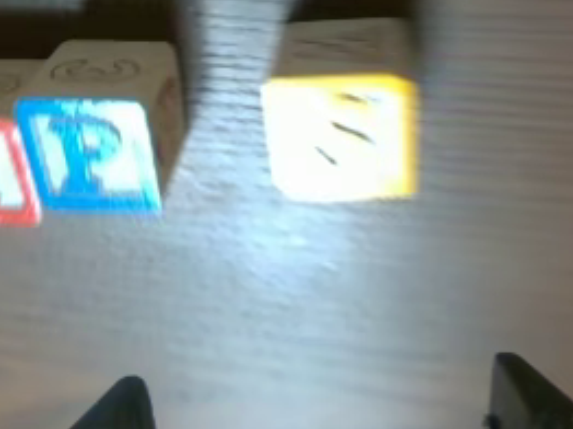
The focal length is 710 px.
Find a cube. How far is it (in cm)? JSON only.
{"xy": [337, 90], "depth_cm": 14.7}
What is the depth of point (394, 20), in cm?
16.8
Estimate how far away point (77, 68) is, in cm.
16.6
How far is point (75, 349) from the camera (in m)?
0.248
